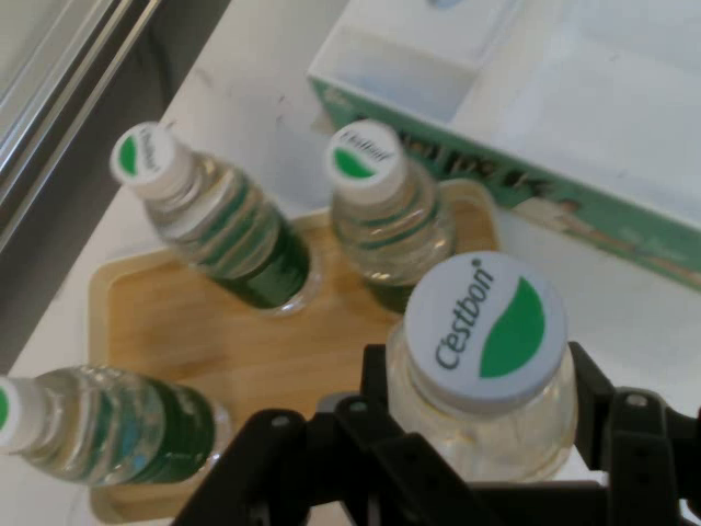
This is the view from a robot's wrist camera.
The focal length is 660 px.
**Between the cap seen at (485, 322) and the green leaf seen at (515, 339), which is tinier in actual size?
[1] the green leaf [2] the cap**
[1] the green leaf

**depth relative to the camera, the bottle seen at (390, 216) vs the green leaf: farther or closer?
[1] farther [2] closer**
[1] farther

**Toward the bottle: does the cap seen at (485, 322) go closer to the camera or farther from the camera?
[1] farther [2] closer**
[1] farther

**Which side of the image would the green leaf move toward on its way to the bottle, the left or the right?
[1] left [2] right**
[1] left

**To land on the cap seen at (485, 322), should the bottle move up or down on screen?
[1] up [2] down**
[2] down

**right or left: to end up in the horizontal centre of the frame, which way does the cap seen at (485, 322) move?
[1] left [2] right**
[1] left

